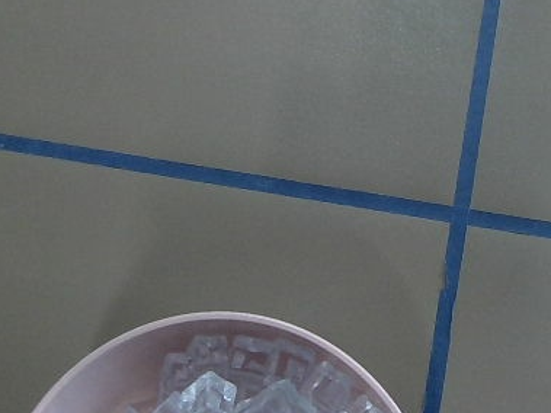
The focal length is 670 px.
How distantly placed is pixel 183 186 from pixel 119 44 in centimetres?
10.3

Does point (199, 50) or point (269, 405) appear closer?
point (269, 405)

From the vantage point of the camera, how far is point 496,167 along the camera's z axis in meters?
0.398

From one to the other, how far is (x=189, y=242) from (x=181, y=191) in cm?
3.2

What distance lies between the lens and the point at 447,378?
390mm

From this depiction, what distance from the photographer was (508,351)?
0.387 metres

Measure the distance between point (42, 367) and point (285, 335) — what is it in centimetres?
17.7

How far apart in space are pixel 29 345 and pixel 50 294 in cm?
3.2

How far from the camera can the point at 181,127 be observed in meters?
0.429

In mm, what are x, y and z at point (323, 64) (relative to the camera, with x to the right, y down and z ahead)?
(30, -89, 420)

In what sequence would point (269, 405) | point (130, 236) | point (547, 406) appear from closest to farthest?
point (269, 405) < point (547, 406) < point (130, 236)

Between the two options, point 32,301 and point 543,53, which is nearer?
point 543,53

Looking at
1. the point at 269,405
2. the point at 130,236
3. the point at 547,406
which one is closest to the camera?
the point at 269,405

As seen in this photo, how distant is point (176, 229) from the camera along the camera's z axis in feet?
1.384

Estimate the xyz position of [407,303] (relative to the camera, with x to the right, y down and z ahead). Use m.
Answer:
(0.079, 0.058, 0.398)

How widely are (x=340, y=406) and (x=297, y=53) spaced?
215mm

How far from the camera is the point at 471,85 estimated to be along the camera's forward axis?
0.405 meters

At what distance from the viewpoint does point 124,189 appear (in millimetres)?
429

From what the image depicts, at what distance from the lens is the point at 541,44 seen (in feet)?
1.317

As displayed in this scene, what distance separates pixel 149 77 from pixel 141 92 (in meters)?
0.010

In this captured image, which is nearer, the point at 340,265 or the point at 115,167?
the point at 340,265

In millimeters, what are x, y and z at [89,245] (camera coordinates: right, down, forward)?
(-113, 23, 429)

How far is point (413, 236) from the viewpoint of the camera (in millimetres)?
401
